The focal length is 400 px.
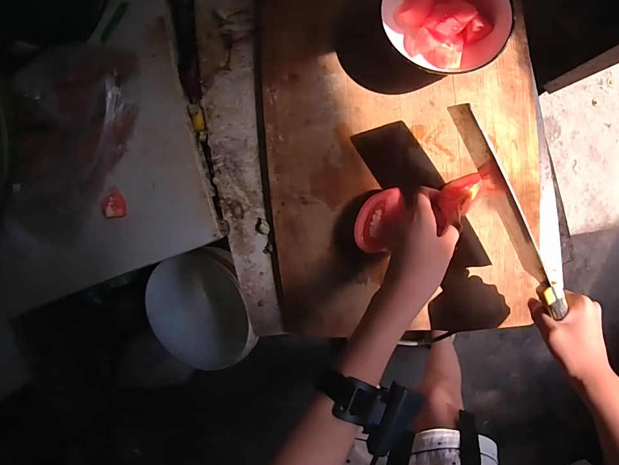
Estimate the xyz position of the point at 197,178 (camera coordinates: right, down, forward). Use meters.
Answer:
(-0.141, -0.066, 0.483)

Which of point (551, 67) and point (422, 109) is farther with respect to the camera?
point (551, 67)

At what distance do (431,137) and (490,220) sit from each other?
124mm

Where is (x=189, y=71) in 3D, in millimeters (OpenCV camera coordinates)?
(-182, -228, 527)

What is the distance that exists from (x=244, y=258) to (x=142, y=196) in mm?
168

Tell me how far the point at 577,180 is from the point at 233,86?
115.1 cm

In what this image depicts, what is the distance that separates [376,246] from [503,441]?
1408 millimetres

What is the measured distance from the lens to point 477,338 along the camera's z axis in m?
1.301

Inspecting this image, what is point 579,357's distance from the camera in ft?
0.959

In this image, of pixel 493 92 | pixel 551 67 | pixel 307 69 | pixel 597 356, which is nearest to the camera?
pixel 597 356

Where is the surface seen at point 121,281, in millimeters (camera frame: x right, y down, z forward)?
(-830, 211, 1593)

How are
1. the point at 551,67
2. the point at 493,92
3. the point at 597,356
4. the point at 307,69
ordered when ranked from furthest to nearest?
the point at 551,67 > the point at 307,69 > the point at 493,92 > the point at 597,356

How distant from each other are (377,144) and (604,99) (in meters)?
1.113

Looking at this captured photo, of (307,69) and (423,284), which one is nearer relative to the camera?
(423,284)

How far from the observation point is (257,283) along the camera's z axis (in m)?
0.547

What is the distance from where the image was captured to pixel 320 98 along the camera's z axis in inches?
18.07

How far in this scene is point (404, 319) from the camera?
34.2 cm

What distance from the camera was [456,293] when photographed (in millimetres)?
466

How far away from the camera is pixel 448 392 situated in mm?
707

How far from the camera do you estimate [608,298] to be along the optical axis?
1.141 m

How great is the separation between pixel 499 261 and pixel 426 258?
0.151m

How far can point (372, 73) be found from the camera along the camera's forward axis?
44.0 cm

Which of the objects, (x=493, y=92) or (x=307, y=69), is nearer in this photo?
(x=493, y=92)
